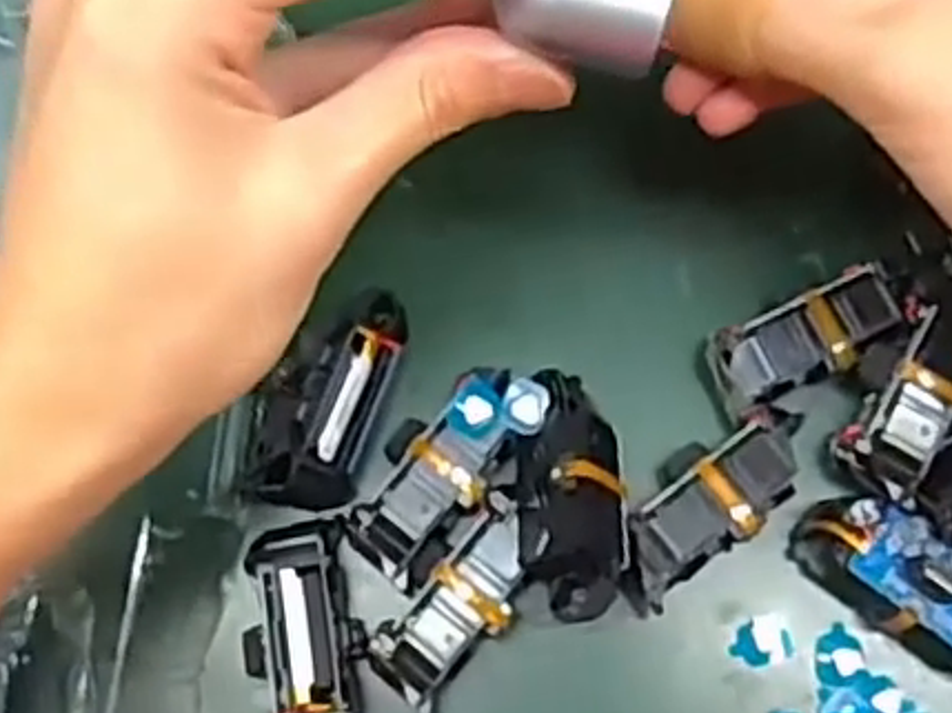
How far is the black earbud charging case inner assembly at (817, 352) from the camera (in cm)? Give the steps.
Endpoints: (712, 386), (900, 295)
Actual span ≈ 5.1 cm
Span in pixels = sqrt((900 - 712)^2 + (386 - 295)^2) = 209 px
Focal length ≈ 1290 px
Depth = focal length * actual span / span in pixels = 1290 * 5.1 / 209 = 31.5 cm
